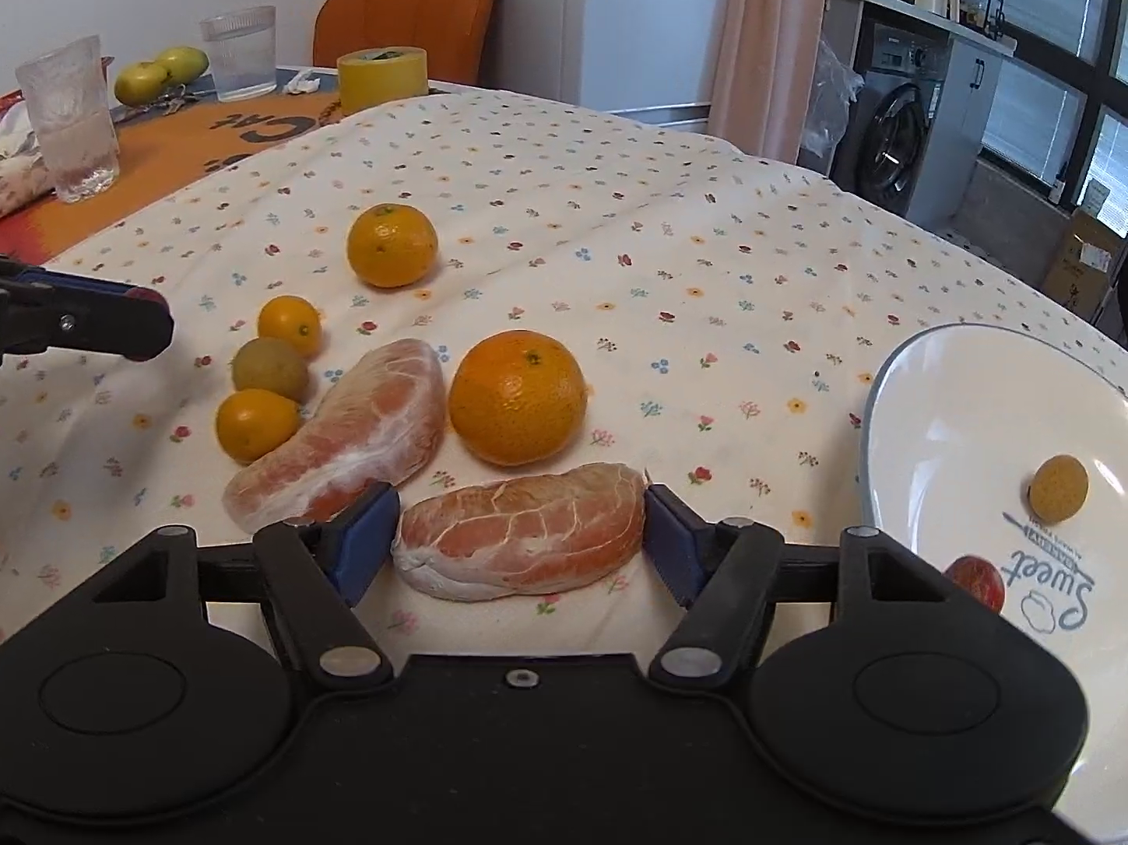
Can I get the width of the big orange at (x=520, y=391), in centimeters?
approx. 4.2 centimeters
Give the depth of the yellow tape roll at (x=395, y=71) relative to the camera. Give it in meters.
approx. 0.440 meters
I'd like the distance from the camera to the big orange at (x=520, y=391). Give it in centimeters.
approx. 16.7 centimeters
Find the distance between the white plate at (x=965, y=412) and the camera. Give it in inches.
approx. 6.9 inches
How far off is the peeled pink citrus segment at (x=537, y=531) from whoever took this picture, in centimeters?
approx. 12.7 centimeters
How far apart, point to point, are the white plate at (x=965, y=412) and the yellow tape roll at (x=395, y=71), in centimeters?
approx. 46.4 centimeters
